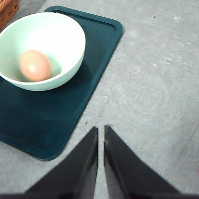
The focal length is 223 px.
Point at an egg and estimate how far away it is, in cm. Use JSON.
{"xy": [35, 65], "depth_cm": 32.0}
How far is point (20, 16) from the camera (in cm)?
44.8
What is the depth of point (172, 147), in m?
0.293
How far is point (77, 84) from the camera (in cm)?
35.0
